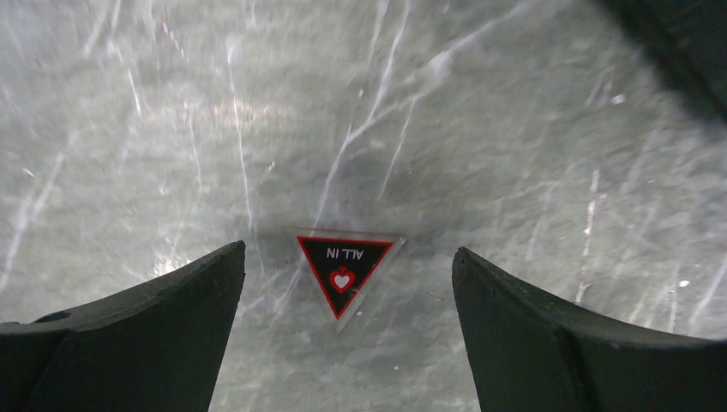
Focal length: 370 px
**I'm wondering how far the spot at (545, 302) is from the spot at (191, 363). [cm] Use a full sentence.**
In the real scene, the spot at (191, 363) and the spot at (545, 302) are separated by 9.6 cm, point to point.

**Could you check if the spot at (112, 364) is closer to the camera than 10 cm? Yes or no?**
yes

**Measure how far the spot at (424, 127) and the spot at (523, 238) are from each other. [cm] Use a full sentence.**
The spot at (523, 238) lies at a distance from the spot at (424, 127) of about 9.5 cm.

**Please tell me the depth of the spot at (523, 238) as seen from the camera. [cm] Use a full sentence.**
The camera sees the spot at (523, 238) at a depth of 23.2 cm.

